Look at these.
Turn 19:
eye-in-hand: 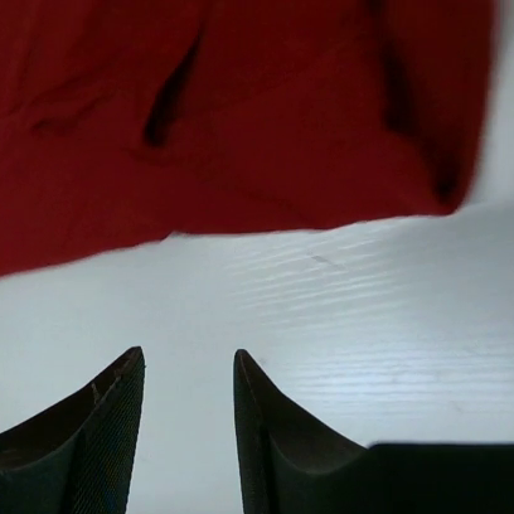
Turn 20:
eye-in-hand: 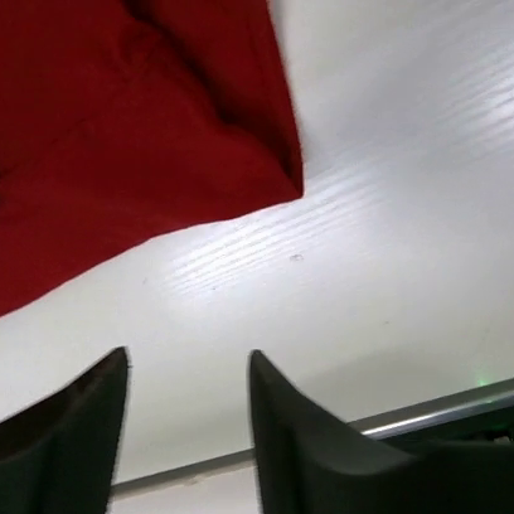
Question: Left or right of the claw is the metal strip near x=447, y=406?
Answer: right

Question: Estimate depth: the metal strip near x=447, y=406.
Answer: 27.8 centimeters

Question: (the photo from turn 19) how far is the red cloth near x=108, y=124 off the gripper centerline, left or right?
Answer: left: 5.1 centimeters

